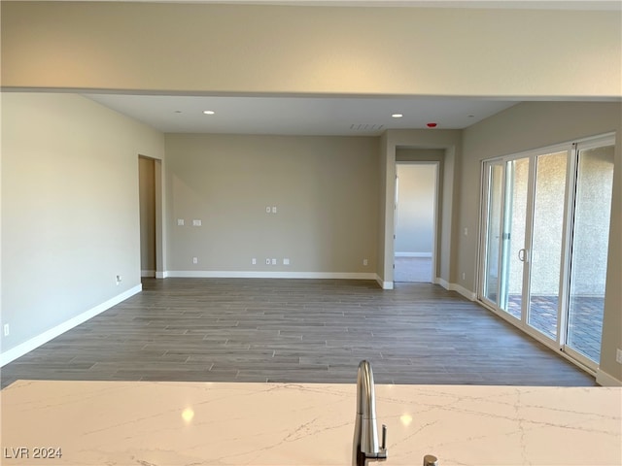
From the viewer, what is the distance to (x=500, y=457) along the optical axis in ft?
3.16

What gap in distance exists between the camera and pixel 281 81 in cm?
263

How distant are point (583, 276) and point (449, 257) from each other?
3.06 metres

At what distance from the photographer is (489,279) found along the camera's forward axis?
5.69m

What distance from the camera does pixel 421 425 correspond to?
3.58ft

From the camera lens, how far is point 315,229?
7.54m

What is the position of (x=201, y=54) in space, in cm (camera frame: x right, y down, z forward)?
(-76, -123, 262)

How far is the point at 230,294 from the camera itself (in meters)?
6.20

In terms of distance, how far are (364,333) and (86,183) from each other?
3941mm

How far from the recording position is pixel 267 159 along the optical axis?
24.3 feet

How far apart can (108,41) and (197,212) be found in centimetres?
508

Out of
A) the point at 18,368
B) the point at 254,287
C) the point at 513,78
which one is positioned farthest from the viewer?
the point at 254,287

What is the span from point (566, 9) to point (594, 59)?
1.29 ft

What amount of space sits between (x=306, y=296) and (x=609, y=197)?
13.5 ft

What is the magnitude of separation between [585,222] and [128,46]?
4.23 m

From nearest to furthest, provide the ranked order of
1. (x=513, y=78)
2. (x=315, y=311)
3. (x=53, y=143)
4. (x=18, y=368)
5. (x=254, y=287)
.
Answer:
(x=513, y=78) → (x=18, y=368) → (x=53, y=143) → (x=315, y=311) → (x=254, y=287)

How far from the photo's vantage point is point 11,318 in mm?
3584

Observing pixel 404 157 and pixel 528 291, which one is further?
pixel 404 157

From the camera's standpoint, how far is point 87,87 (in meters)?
2.59

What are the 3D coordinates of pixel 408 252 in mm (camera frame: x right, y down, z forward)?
(2861, 584, 11062)

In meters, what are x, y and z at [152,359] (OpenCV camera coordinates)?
(-1.54, 1.23, 3.66)

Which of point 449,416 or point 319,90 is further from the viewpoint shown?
point 319,90

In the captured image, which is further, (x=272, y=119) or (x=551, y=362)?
(x=272, y=119)
